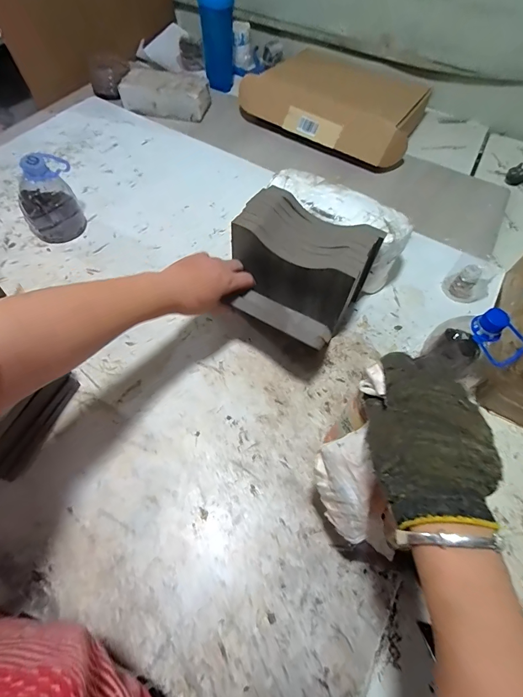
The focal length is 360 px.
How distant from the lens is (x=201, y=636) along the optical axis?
37.9cm

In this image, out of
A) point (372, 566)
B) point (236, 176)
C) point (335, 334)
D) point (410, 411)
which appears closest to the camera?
point (410, 411)

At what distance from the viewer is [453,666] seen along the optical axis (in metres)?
0.191

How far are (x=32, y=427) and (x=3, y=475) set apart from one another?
2.48 inches

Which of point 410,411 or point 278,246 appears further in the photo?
point 278,246

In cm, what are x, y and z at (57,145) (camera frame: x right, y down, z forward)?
(-47.5, -47.4, 83.8)

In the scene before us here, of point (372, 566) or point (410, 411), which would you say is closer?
point (410, 411)

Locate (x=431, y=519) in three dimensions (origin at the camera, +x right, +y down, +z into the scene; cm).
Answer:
(10.6, 10.7, 22.4)

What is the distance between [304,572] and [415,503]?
0.821 feet

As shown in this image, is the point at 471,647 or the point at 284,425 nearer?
the point at 471,647

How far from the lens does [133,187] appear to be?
79.1cm

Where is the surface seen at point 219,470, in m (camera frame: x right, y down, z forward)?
(-0.055, 0.160, 0.472)

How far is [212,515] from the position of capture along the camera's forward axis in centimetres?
44.5

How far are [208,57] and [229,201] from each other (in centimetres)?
56.1

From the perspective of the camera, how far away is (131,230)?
27.90 inches

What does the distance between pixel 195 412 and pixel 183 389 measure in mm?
42

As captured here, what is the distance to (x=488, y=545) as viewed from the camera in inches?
8.43

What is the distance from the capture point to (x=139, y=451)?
47.8cm

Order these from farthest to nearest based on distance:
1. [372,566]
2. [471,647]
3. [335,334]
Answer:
1. [335,334]
2. [372,566]
3. [471,647]

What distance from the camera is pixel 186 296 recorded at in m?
0.408

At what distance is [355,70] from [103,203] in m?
0.785

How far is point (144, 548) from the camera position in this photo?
419 mm

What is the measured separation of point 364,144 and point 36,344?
0.818 m
